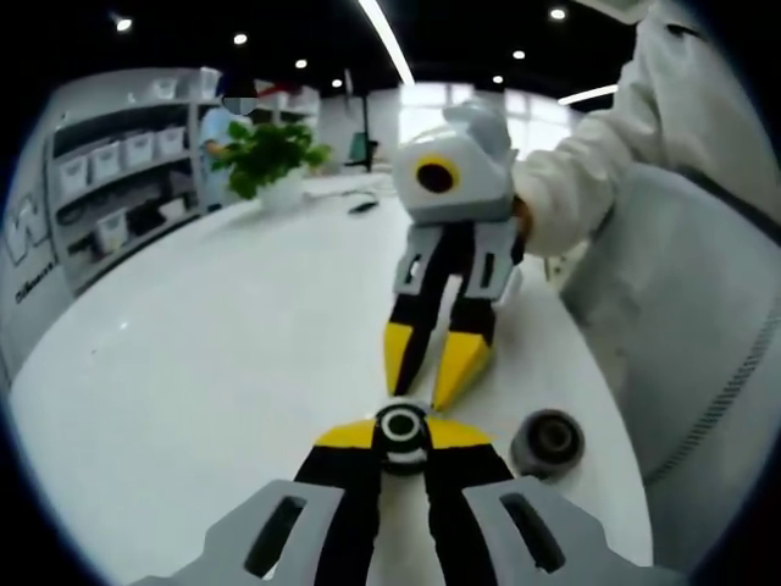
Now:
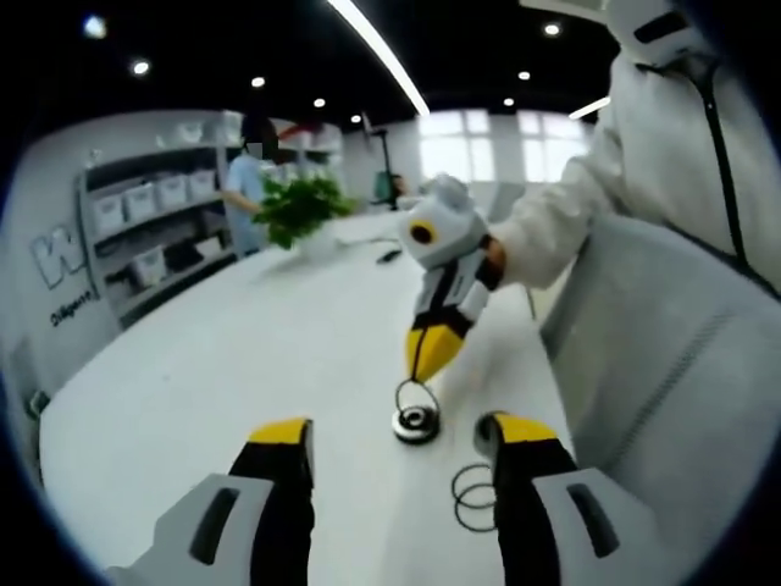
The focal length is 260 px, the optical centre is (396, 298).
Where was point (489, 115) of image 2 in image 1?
[476, 91]
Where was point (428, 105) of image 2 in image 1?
[414, 75]
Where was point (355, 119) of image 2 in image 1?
[336, 83]
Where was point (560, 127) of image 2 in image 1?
[547, 110]
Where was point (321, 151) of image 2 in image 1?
[297, 113]
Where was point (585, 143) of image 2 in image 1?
[570, 128]
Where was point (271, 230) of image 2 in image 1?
[233, 177]
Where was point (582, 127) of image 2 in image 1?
[569, 113]
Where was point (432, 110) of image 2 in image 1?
[417, 80]
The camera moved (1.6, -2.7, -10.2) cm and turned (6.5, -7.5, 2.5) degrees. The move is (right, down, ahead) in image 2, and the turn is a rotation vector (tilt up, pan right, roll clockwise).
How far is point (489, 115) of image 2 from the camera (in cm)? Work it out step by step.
Match in image 1: (476, 91)
Lens distortion: too large to triangulate
Estimated depth ≈ 374.4 cm
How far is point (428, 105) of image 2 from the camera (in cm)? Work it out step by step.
Match in image 1: (414, 75)
Lens distortion: too large to triangulate
Estimated depth ≈ 391.6 cm
